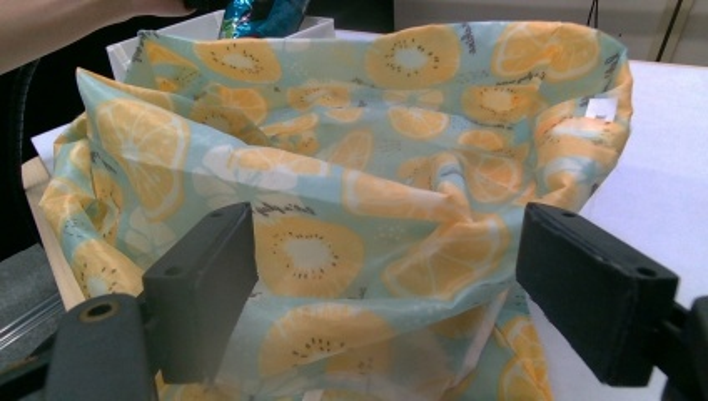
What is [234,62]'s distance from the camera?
25.2cm

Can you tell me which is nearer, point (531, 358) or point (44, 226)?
point (531, 358)

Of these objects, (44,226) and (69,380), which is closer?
(69,380)

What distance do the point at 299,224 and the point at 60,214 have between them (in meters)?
0.13

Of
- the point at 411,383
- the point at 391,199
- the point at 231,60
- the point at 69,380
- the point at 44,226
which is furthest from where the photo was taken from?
the point at 44,226

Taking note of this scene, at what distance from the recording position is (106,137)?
0.15 m

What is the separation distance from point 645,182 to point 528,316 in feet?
0.48

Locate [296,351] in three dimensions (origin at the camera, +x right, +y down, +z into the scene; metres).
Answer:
(-0.020, 0.054, 0.130)

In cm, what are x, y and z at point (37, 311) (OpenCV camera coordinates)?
(-110.5, 38.7, 126.2)

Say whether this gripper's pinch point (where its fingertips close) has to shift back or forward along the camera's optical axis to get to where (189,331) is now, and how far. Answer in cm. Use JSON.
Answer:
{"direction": "back", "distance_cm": 4.8}

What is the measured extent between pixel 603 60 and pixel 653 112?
203 millimetres

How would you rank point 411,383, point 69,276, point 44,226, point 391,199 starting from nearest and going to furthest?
point 391,199
point 411,383
point 69,276
point 44,226

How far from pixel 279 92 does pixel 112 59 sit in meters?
0.39

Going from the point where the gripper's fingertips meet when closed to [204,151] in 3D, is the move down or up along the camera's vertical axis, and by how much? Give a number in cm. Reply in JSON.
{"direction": "up", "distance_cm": 2.7}

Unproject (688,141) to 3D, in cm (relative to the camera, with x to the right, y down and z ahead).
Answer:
(25.5, -4.6, 27.3)

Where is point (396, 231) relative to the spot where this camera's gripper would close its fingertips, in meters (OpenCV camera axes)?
(0.007, 0.002, 0.017)

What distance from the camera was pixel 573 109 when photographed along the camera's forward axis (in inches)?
6.31

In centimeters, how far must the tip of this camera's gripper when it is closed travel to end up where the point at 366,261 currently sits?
3.1

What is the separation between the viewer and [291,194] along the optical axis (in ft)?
0.42

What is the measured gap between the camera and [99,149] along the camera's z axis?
0.17 m

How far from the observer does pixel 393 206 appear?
0.12m

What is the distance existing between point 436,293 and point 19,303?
174.0 centimetres

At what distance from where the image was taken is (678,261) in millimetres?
199

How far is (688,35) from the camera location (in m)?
1.13

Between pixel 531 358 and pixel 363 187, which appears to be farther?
pixel 531 358

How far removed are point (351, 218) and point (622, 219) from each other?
0.645 ft

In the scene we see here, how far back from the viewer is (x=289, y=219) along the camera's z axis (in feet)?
0.45
